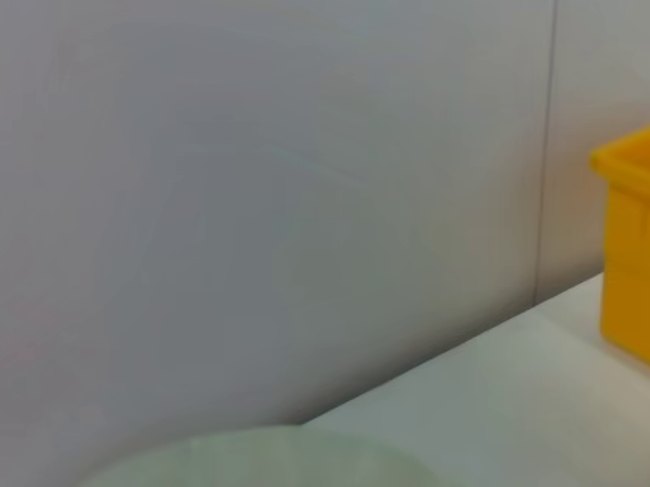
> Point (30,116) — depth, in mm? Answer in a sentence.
Relative to the camera, point (30,116) sits at a depth of 343mm.
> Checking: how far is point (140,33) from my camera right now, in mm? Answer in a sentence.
Point (140,33) has a depth from the camera of 354mm.
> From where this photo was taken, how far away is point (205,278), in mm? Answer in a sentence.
From the viewpoint of this photo, point (205,278) is 419mm away.
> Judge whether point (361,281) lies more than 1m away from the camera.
no
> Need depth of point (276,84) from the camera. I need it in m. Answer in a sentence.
From where the picture was taken, point (276,84) is about 0.398m away.
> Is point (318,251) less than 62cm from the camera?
yes
